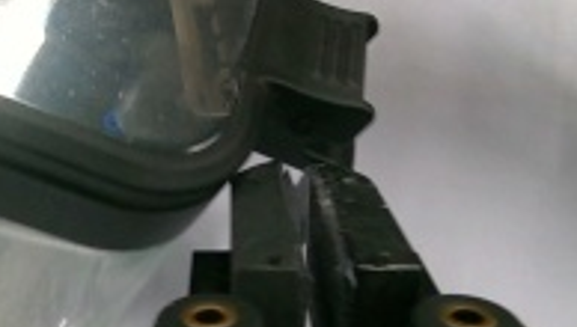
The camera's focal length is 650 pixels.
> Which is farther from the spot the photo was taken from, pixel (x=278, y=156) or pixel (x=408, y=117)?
pixel (x=408, y=117)
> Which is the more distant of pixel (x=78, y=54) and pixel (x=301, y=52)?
pixel (x=301, y=52)
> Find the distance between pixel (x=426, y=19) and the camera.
288 millimeters
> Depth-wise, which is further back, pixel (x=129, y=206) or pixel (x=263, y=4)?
pixel (x=263, y=4)
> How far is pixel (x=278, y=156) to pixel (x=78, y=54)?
40 millimeters
